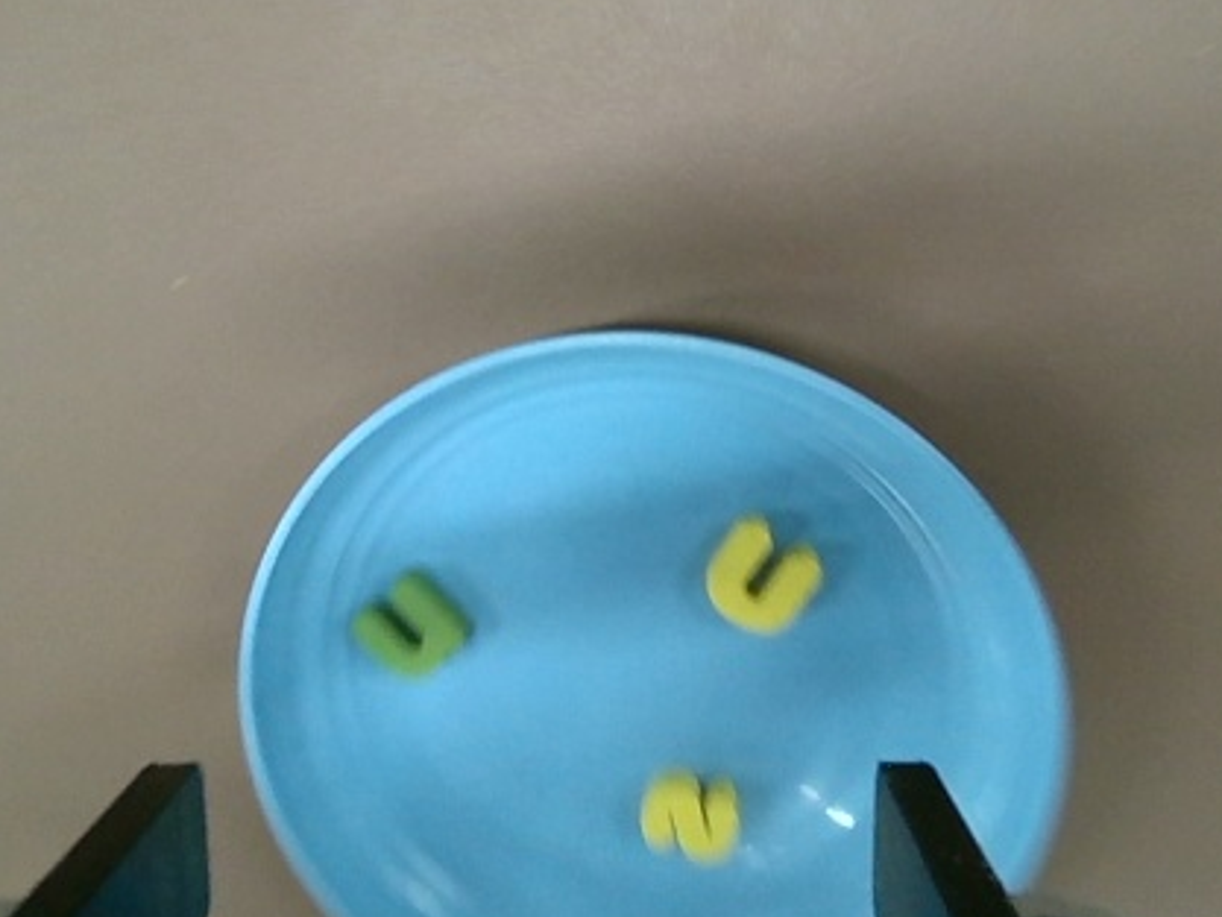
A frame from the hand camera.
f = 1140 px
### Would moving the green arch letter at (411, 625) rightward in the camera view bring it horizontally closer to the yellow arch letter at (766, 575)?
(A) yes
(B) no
A

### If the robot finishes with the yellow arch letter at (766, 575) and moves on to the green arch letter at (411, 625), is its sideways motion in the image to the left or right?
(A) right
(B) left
B

